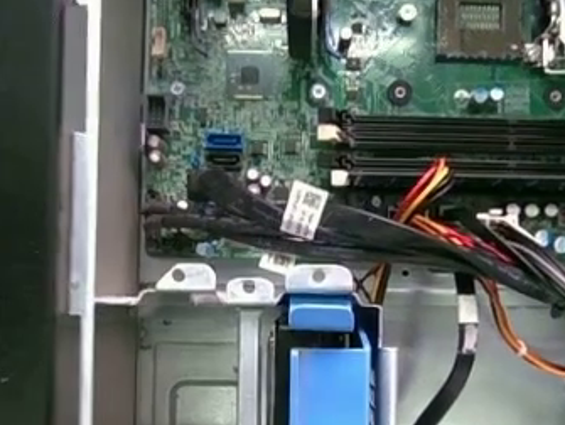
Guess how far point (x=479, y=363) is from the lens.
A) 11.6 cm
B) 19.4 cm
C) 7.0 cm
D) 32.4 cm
D)
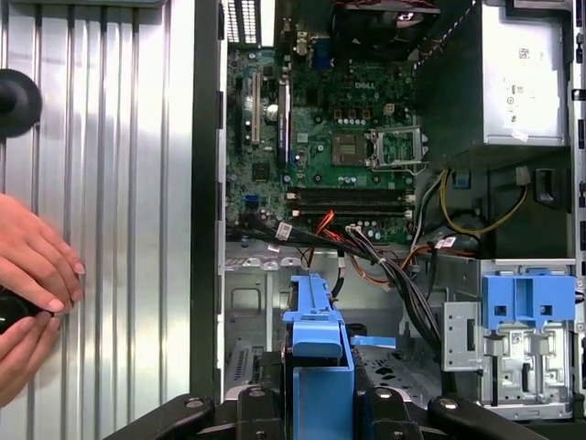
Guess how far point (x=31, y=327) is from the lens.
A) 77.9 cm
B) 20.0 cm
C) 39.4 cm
C)
